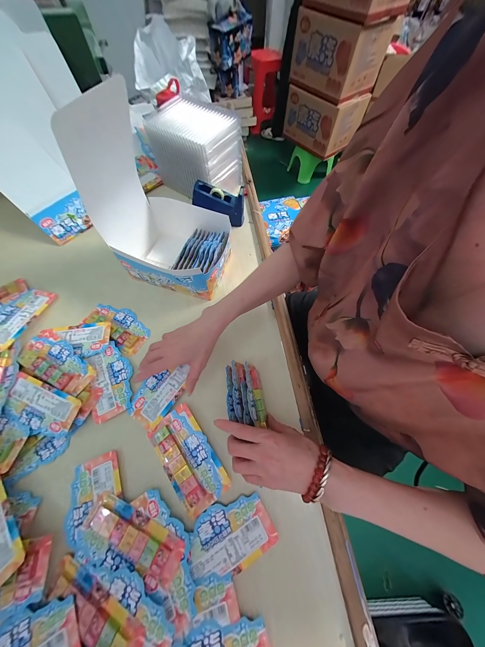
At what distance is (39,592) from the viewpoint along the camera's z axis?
0.864 feet

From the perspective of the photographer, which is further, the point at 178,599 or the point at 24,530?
the point at 24,530

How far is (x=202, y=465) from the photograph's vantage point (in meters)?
0.331

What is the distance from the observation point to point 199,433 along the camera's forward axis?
34.8cm

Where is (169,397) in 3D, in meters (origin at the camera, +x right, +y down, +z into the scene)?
(-0.131, 0.133, 0.379)

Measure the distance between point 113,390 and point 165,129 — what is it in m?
0.587

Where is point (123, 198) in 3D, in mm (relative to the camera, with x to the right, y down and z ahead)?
(-240, -252, 429)

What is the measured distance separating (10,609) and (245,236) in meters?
0.724

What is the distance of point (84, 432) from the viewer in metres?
0.358

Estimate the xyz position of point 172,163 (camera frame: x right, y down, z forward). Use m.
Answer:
(-0.180, -0.413, 0.548)

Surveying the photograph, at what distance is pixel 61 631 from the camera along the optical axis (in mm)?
247

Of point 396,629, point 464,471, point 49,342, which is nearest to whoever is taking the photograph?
point 464,471

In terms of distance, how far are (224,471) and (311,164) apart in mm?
1953

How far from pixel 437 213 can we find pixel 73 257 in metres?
0.666

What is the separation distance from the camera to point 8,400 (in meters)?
0.362

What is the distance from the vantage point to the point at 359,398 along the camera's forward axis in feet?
0.858

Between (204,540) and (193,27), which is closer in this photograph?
(204,540)

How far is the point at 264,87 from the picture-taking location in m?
1.888

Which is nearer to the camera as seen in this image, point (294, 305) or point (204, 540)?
point (204, 540)

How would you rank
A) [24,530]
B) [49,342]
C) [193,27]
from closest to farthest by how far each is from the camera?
1. [24,530]
2. [49,342]
3. [193,27]

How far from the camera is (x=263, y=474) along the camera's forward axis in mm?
268

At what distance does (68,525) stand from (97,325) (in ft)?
1.026

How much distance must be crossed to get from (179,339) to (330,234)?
26.4cm
